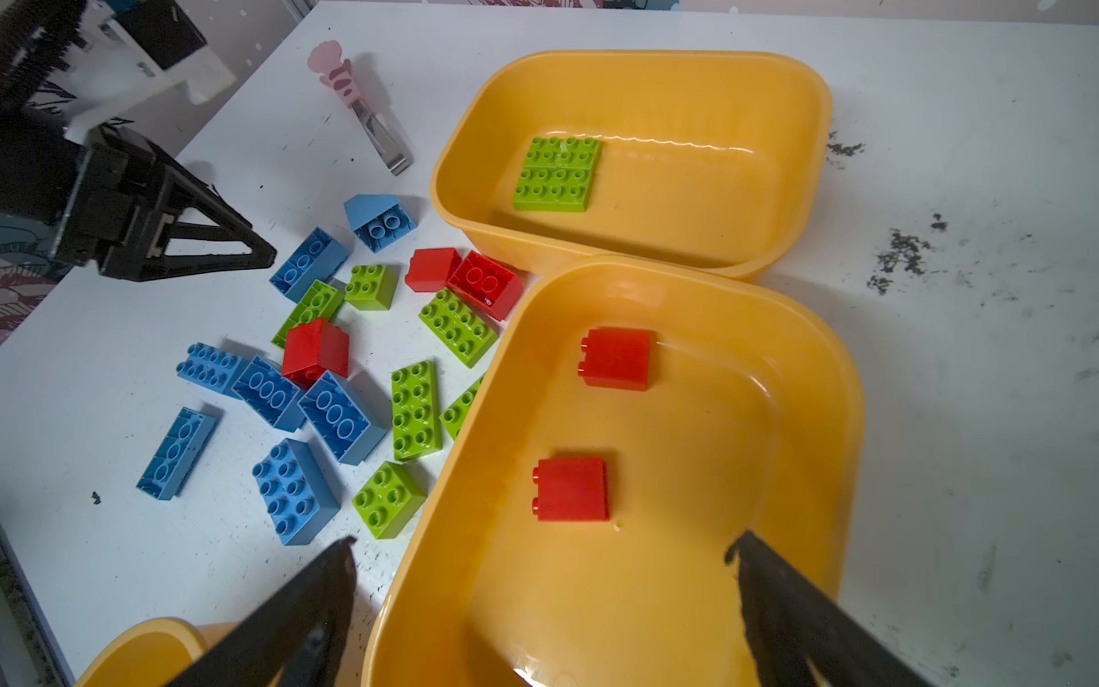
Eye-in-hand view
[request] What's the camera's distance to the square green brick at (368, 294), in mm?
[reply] 318 mm.
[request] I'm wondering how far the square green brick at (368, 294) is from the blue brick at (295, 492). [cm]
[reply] 14.5 cm.
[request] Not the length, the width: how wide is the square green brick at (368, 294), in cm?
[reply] 4.0 cm.
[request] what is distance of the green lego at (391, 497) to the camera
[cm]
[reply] 24.4 cm.
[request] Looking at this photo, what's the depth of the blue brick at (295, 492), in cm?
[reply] 25.9 cm.
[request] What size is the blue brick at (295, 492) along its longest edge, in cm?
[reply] 6.6 cm.
